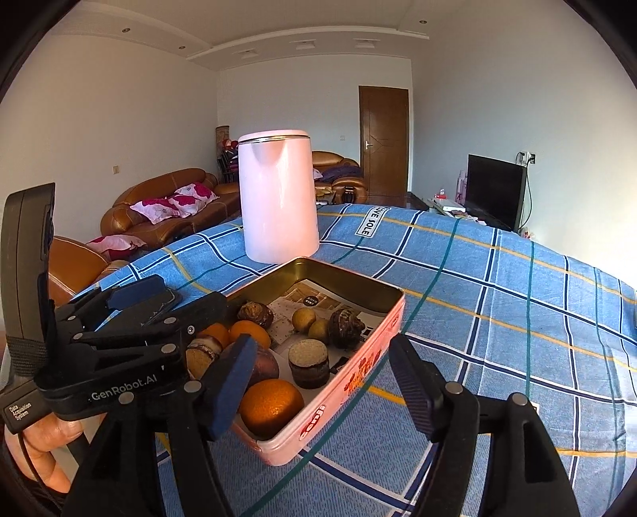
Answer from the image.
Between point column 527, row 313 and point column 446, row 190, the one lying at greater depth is point column 446, row 190.
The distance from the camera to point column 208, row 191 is 2.71 m.
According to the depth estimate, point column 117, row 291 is 0.15 m from the camera.
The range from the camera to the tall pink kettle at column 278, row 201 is 0.36 m.
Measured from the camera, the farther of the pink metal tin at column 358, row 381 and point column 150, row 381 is the pink metal tin at column 358, row 381.
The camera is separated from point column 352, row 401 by 0.18 m.
